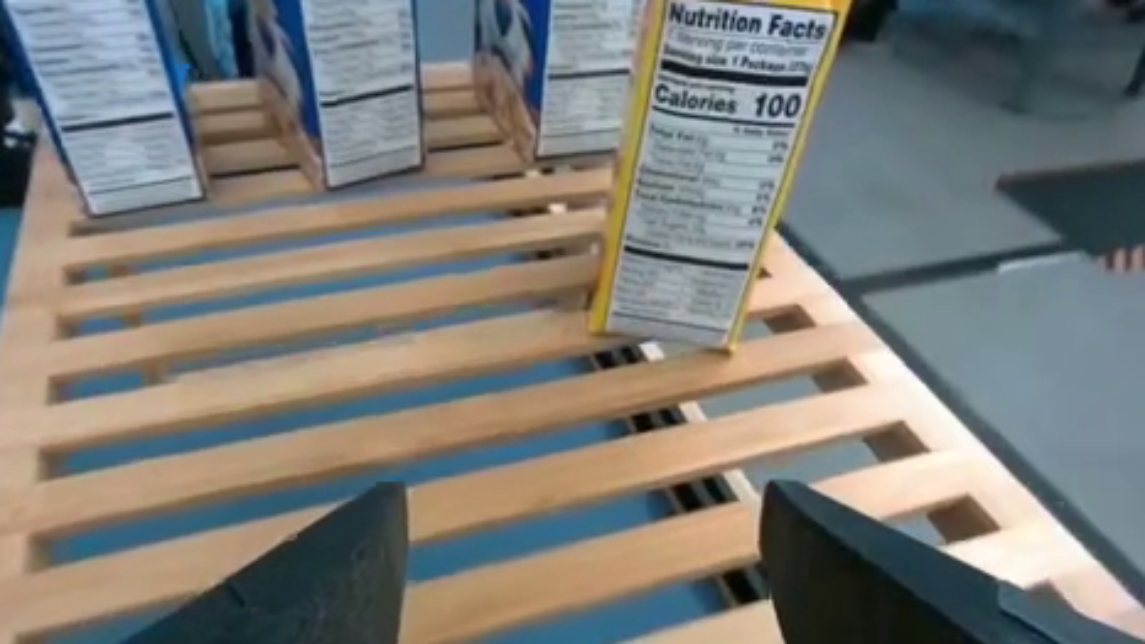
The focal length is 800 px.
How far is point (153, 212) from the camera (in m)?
0.273
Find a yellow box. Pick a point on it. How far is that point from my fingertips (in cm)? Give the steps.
Where the fingertips would meet: at (603, 527), depth: about 10.9 cm
Yellow box: at (718, 148), depth: about 18.3 cm
Forward = object depth - fingertip depth = 18.3 - 10.9 = 7.4 cm
Right of the fingertips: about 3.4 cm
Down from the fingertips: about -7.4 cm
Distance = sqrt(forward^2 + right^2 + down^2) = sqrt(7.4^2 + 3.4^2 + (-7.4)^2) = 11.0 cm
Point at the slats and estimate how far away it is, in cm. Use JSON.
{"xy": [362, 431], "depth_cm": 20.2}
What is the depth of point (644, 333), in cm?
22.6
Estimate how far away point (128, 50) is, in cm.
23.6
